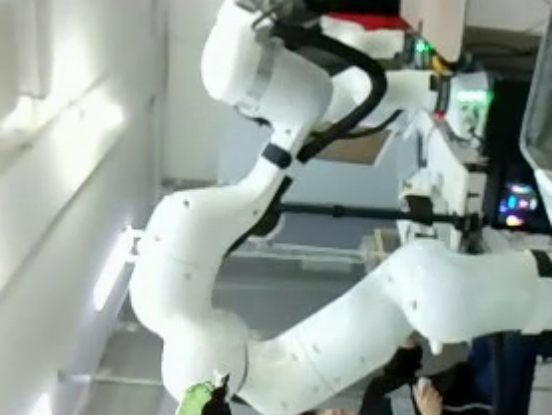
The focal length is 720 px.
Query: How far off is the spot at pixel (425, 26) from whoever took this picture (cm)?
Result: 235.8 centimeters
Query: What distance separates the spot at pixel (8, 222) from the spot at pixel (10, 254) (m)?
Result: 0.149 meters
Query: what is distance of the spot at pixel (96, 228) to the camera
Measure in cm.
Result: 457.3 centimeters
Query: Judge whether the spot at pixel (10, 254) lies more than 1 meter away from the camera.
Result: Yes
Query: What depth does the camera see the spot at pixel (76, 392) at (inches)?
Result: 157.2 inches
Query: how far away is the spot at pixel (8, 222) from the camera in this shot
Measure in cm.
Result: 321.2 centimeters
